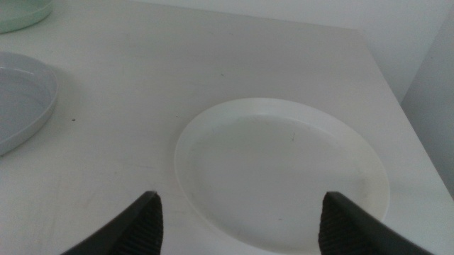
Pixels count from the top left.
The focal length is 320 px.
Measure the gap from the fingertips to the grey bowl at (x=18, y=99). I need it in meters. 0.329m
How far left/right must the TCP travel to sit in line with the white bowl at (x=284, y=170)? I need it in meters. Right: 0.046m
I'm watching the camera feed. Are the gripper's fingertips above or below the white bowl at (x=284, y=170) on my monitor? Below
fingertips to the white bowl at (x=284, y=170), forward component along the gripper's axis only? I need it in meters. 0.170m
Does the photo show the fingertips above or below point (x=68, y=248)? Above
